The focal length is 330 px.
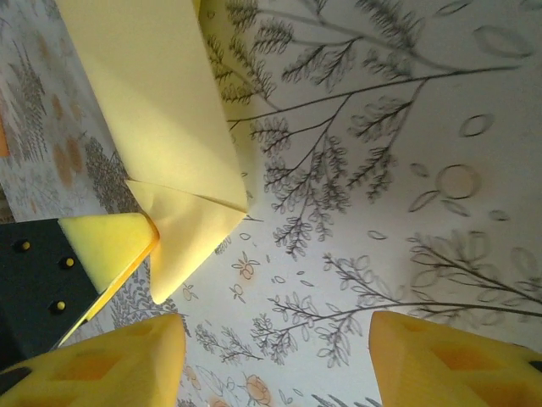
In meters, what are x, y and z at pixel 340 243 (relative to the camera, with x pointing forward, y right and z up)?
(0.110, 0.022, -0.013)

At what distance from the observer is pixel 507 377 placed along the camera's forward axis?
2.30 inches

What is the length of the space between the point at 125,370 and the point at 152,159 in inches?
4.55

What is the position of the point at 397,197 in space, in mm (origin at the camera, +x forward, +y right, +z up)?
(93, 35, 1)

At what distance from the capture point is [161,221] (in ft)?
0.570

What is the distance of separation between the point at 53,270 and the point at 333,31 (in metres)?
0.134

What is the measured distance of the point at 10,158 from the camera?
1.430 ft

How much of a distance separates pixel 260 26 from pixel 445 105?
64 millimetres

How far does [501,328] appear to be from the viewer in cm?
8.3

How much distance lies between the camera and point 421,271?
0.307ft

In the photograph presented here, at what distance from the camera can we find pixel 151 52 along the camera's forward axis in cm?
13.4

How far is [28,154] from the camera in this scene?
366 millimetres

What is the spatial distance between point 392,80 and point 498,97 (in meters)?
0.024

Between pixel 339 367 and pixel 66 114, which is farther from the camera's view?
pixel 66 114

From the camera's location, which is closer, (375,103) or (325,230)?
(375,103)

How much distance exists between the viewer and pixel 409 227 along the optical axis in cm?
9.2

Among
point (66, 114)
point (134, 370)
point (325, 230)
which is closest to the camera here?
point (134, 370)

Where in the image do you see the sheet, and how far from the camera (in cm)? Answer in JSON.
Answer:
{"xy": [152, 102], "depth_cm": 14.5}
